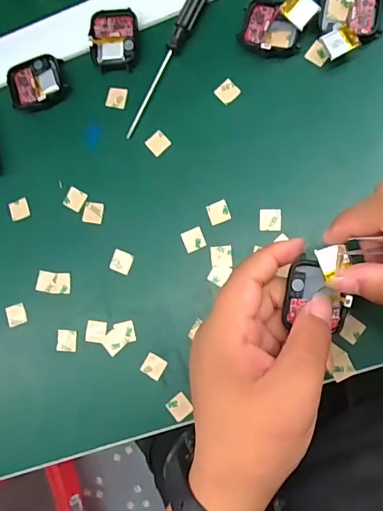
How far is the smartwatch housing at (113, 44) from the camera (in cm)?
32.6
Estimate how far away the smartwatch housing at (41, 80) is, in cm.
33.0
